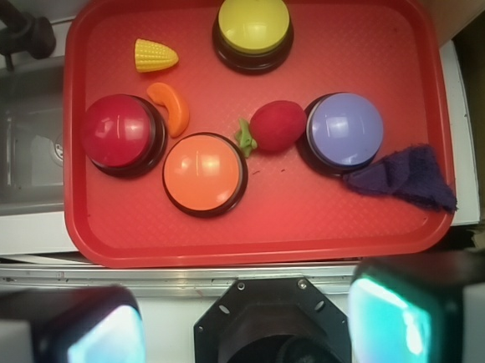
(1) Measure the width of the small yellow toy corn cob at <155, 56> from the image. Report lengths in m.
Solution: 0.03 meters
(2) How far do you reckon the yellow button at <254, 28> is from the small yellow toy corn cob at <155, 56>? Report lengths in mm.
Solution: 104 millimeters
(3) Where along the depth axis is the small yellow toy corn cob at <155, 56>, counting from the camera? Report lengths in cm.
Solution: 28 centimeters
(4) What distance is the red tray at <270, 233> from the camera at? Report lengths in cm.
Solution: 29 centimeters
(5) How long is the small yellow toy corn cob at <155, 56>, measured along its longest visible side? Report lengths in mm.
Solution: 43 millimeters
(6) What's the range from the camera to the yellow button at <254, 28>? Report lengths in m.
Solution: 0.26 meters
